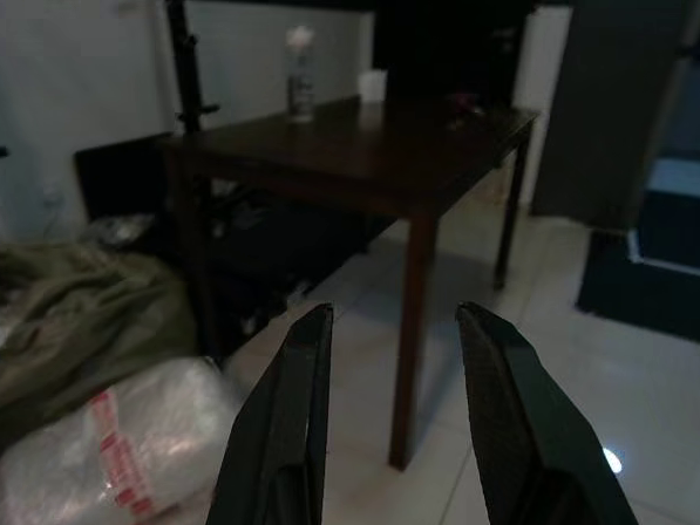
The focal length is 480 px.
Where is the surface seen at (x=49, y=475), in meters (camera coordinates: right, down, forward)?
(-0.510, 0.362, 0.813)

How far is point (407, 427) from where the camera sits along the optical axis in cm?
102.4

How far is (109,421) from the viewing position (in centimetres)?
88.2

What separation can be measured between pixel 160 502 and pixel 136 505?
0.039 metres

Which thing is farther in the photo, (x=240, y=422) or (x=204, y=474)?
(x=204, y=474)

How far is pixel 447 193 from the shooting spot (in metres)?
0.837

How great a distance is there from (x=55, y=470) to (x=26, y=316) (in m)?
0.292

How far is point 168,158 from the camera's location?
42.17 inches

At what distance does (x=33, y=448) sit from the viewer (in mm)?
849

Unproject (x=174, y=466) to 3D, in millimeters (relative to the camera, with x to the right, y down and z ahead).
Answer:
(-311, 362, 849)

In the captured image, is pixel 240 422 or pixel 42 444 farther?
pixel 42 444

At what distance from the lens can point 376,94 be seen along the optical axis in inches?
64.36

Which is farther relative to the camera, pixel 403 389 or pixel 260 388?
pixel 403 389

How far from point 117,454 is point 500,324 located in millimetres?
917

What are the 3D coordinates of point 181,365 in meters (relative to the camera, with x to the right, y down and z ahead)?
(-0.335, 0.204, 0.952)

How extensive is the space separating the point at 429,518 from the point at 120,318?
0.748 metres

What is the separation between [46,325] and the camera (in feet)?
2.847

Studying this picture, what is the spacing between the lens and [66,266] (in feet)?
3.603

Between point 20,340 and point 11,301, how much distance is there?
221 mm

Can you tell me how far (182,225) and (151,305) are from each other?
213mm

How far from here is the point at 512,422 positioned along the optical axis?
0.258ft
